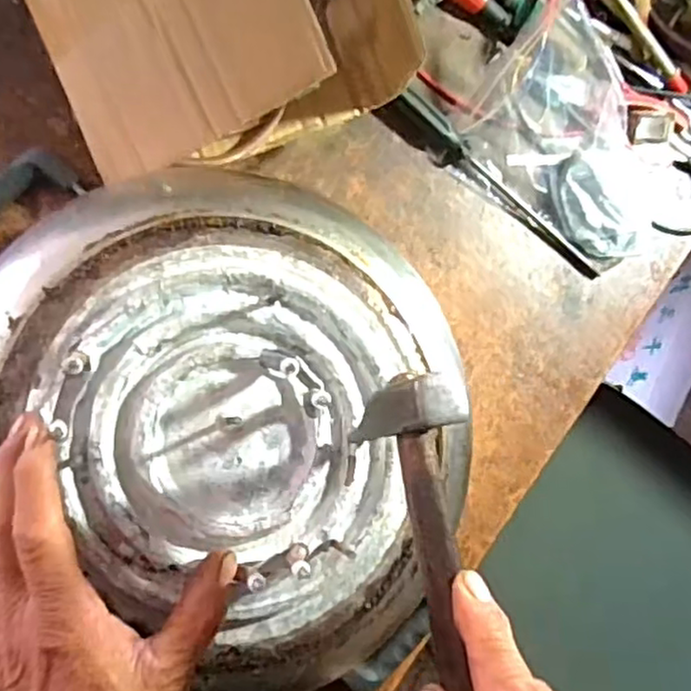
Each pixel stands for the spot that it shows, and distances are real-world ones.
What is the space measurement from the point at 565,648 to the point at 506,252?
694 mm

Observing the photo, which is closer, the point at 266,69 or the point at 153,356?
the point at 153,356

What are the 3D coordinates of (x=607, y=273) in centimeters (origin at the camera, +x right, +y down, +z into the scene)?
(20.8, -5.8, 57.9)

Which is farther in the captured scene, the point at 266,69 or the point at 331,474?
the point at 266,69

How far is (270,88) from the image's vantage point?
0.41 metres

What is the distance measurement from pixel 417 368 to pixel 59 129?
300 millimetres

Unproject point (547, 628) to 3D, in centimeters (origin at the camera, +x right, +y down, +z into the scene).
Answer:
(28.0, 40.0, 100.5)

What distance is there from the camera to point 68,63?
1.439 feet

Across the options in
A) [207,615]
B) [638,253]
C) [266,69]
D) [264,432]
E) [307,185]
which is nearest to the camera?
[207,615]

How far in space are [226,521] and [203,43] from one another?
0.28 metres

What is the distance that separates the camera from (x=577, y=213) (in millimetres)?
563

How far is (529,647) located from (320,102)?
820mm

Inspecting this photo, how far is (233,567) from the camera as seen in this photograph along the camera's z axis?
330 millimetres

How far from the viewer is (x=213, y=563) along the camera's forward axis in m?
0.32

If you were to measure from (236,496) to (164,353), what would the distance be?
0.263ft

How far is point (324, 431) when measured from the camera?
0.36m

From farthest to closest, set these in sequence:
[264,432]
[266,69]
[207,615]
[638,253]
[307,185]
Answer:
[638,253] > [307,185] > [266,69] > [264,432] > [207,615]

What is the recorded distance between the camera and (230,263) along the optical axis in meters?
0.36

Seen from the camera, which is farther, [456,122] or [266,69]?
[456,122]

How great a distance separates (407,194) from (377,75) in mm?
89

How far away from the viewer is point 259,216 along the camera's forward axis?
0.37 meters

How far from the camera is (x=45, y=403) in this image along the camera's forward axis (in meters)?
0.33

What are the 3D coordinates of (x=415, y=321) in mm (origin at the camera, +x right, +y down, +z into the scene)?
(38, -14, 400)
